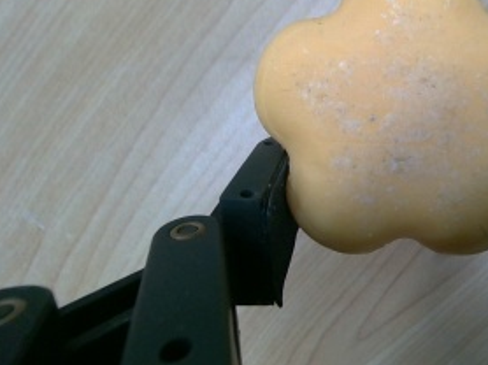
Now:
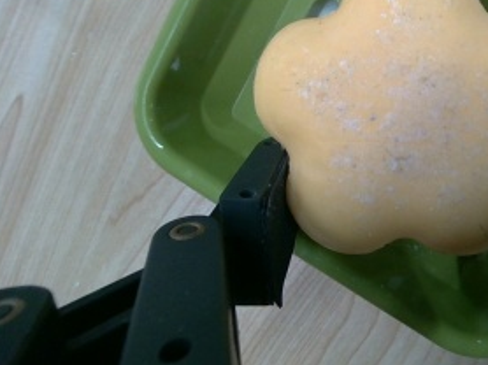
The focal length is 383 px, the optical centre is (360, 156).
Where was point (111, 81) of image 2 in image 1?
out of view
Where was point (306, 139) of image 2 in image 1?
moved
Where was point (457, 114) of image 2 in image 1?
moved
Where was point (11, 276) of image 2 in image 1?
out of view
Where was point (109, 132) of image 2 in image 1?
out of view
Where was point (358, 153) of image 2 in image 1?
moved
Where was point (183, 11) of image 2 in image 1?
out of view
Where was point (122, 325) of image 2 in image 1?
on the gripper
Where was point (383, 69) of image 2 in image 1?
moved
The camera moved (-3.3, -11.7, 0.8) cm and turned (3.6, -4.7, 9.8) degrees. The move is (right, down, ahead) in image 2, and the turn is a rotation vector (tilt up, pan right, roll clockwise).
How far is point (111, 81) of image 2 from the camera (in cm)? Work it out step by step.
In image 1: out of view, so can't triangulate
Estimated depth ≈ 14.4 cm
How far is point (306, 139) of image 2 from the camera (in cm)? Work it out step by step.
In image 1: it moved, so can't triangulate
Estimated depth ≈ 6.4 cm
